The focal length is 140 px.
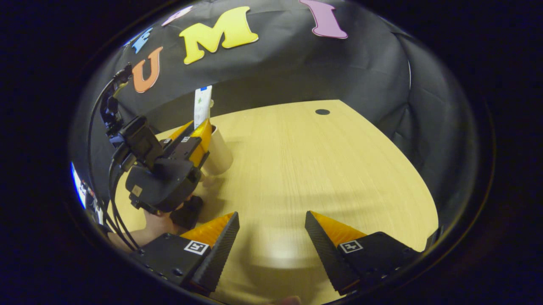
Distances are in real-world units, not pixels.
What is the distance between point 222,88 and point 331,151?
0.486m

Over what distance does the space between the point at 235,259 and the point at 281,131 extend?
0.353 metres

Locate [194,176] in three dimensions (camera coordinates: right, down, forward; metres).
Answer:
(-0.080, 0.013, 0.135)

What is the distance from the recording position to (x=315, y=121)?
0.386m

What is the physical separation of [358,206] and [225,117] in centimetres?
56.4

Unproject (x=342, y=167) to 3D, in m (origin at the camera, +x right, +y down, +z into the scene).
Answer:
(0.144, 0.003, 0.249)

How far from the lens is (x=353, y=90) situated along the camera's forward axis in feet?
1.446

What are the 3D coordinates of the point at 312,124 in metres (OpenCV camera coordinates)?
(0.127, -0.136, 0.376)

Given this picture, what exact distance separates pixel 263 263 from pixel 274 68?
24.38 inches

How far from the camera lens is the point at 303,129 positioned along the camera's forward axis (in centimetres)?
36.6

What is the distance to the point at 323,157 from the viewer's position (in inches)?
10.90

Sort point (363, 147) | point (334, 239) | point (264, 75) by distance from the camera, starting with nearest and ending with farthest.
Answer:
point (334, 239) < point (363, 147) < point (264, 75)

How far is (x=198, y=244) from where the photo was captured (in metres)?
0.070

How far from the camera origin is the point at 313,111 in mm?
439

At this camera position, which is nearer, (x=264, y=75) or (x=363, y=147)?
(x=363, y=147)

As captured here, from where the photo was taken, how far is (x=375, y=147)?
268mm

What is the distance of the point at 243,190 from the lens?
0.826 ft

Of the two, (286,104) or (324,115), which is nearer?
(324,115)

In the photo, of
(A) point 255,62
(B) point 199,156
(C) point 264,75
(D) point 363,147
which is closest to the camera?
(B) point 199,156

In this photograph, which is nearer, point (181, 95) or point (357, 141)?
point (357, 141)

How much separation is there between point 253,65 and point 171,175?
50.6 centimetres

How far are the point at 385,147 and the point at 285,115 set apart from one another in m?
0.334

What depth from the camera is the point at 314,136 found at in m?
0.334
